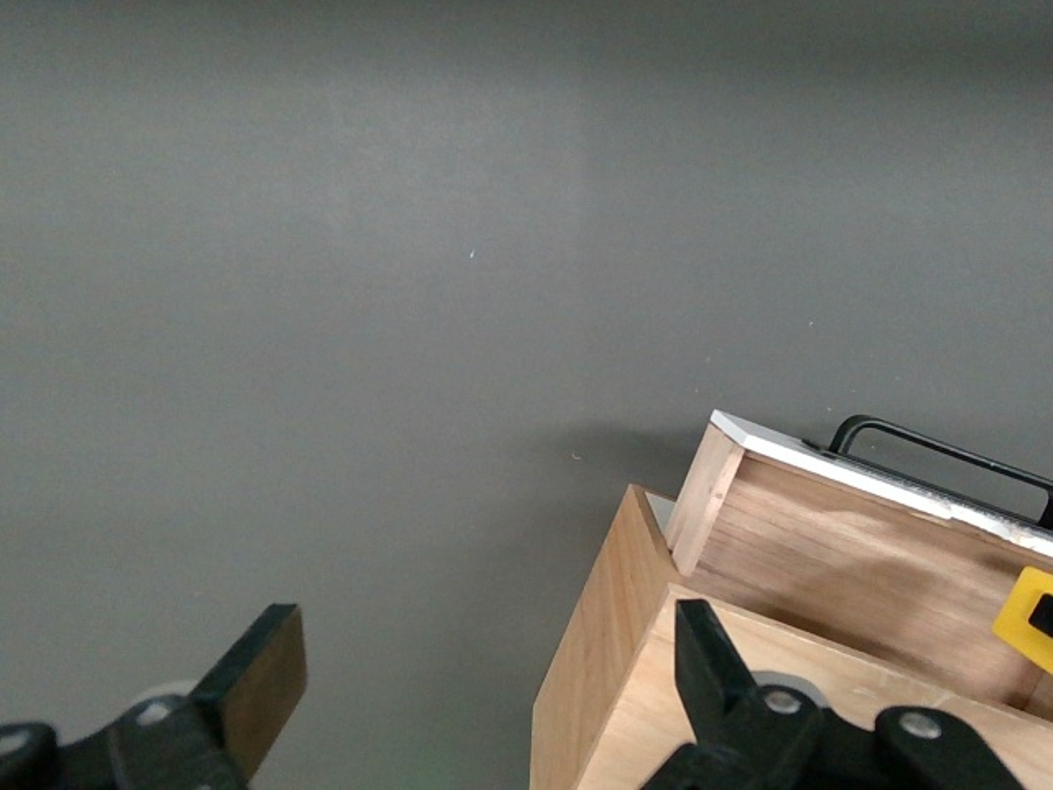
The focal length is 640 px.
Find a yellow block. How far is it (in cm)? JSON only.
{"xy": [1025, 599], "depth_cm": 37.4}
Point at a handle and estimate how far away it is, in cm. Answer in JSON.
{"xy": [853, 427], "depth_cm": 43.7}
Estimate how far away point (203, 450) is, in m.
0.595
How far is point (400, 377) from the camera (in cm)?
57.4
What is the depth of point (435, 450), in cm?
58.6
